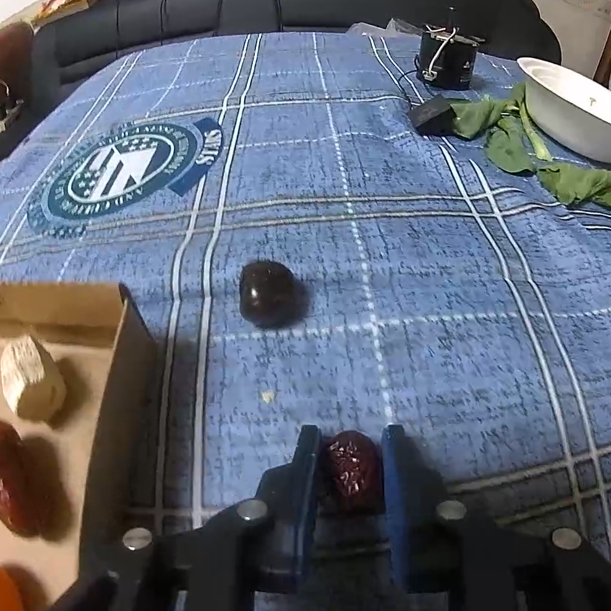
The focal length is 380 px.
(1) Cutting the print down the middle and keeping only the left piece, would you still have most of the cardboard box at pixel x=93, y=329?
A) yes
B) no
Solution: A) yes
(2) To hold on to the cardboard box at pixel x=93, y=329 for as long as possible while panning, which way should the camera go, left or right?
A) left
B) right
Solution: A) left
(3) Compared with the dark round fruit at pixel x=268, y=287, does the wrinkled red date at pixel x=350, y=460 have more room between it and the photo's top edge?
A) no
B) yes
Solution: B) yes
